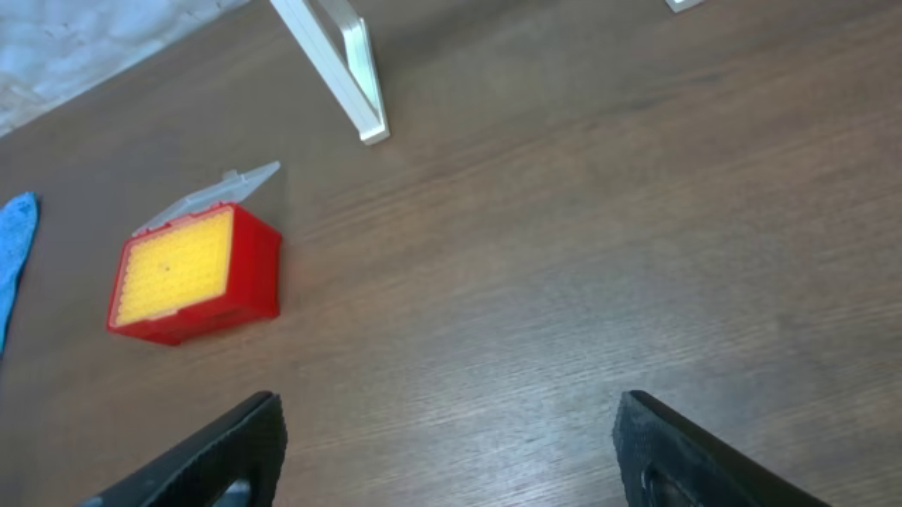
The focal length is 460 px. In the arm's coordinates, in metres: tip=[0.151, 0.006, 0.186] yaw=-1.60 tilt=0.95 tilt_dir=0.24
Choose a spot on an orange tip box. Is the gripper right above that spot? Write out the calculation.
Orange tip box: at (199, 265)
Going straight down, the gripper lands at: (569, 435)
Gap right in the picture ≈ -0.269 m
Gap up in the picture ≈ 0.119 m
Picture right, in the arm's axes = (cos(yaw), sin(yaw)) = (cos(-1.60), sin(-1.60)) = (-0.029, -1.000)
Picture up, in the arm's axes = (-sin(yaw), cos(yaw)) = (1.000, -0.029)
Move = gap right · picture right + gap up · picture up = -0.269 · (-0.029, -1.000) + 0.119 · (1.000, -0.029) = (0.127, 0.266) m
Target = tip + move = (0.151, 0.006) + (0.127, 0.266) = (0.278, 0.272) m
Distance to move = √(0.127² + 0.266²) = 0.295 m
Lined up (within 0.02 m)? 0.295 ≥ 0.02, so no
